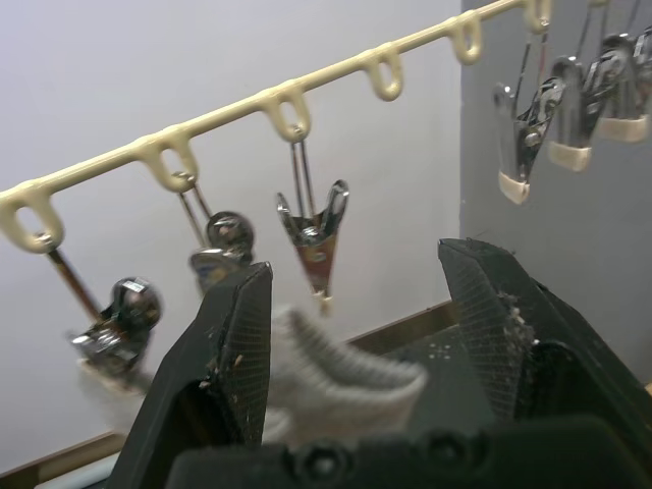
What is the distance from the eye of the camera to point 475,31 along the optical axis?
0.720ft

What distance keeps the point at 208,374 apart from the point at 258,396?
0.066ft

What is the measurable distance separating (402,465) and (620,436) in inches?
1.27

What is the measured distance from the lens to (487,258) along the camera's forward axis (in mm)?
84

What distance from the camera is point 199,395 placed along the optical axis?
6.5cm

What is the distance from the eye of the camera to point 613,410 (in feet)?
0.190

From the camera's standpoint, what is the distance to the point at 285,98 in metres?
0.208

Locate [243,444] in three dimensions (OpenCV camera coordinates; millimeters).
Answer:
(-15, 37, 70)

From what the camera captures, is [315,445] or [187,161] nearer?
[315,445]

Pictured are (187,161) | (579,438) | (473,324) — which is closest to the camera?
(579,438)

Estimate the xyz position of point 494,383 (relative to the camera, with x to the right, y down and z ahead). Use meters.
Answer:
(0.032, 0.028, 0.077)

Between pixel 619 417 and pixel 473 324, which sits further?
pixel 473 324

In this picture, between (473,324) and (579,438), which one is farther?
(473,324)

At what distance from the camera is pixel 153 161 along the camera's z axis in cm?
19.2

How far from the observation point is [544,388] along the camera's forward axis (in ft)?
0.218

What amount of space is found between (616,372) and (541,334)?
1.1cm

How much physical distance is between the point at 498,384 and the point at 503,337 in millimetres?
10

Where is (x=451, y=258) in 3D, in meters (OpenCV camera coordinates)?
(0.030, 0.005, 0.099)

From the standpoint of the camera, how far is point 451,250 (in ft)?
0.324

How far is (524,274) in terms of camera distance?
0.255 ft

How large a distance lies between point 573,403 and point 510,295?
0.020 meters

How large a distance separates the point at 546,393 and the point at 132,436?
0.221 feet

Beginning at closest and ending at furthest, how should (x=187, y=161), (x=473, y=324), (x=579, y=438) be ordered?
(x=579, y=438), (x=473, y=324), (x=187, y=161)
